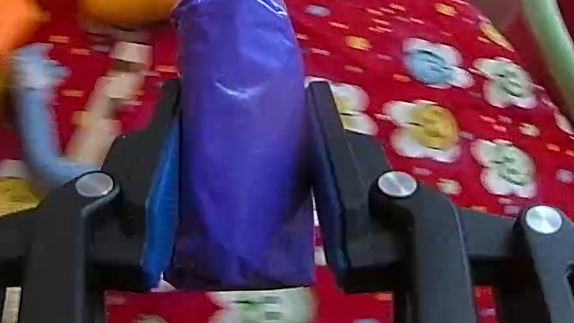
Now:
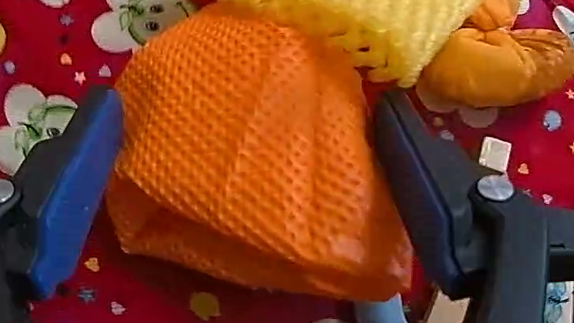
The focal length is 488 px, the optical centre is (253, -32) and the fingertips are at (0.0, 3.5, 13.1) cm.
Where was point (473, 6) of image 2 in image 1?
out of view
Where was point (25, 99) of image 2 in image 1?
out of view
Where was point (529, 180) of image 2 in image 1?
[172, 76]
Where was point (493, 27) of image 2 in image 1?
out of view
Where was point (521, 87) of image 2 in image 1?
[141, 3]
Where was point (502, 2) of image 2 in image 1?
out of view
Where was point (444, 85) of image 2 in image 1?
[87, 8]
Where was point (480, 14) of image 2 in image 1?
out of view
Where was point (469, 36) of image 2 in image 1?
out of view
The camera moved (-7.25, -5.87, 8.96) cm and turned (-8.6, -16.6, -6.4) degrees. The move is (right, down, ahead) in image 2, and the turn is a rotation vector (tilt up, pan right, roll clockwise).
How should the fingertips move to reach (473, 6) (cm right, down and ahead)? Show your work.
In image 1: out of view, so can't triangulate
Estimated depth ≈ 14.8 cm
Right of the camera ≈ 7.2 cm
Down from the camera ≈ 1.3 cm
From the fingertips = (right, down, depth) - fingertips = (7.2, 1.3, 14.8) - (0.0, 3.5, 13.1) = (7.2, -2.2, 1.7) cm
Would closing now pinch that exact spot? no
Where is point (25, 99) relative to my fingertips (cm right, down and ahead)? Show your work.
In image 1: out of view, so can't triangulate
Estimated depth ≈ 14.6 cm
Right of the camera ≈ -7.6 cm
Down from the camera ≈ 4.4 cm
From the fingertips = (right, down, depth) - fingertips = (-7.6, 4.4, 14.6) - (0.0, 3.5, 13.1) = (-7.6, 0.9, 1.5) cm
Would closing now pinch that exact spot? no
